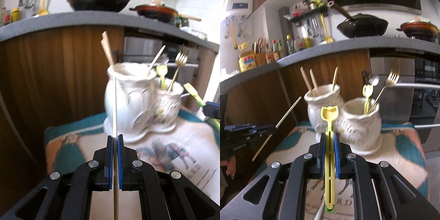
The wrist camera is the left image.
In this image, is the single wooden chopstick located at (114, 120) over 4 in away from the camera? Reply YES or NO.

YES

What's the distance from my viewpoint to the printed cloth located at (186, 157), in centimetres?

I'd say 22.3 cm.

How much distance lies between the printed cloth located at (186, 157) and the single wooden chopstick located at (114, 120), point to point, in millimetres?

Roughly 205 mm.

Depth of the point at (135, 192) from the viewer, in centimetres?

It's 17.3 cm away.

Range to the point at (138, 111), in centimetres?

Around 20.5 cm.

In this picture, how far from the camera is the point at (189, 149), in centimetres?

About 23.9 cm from the camera.

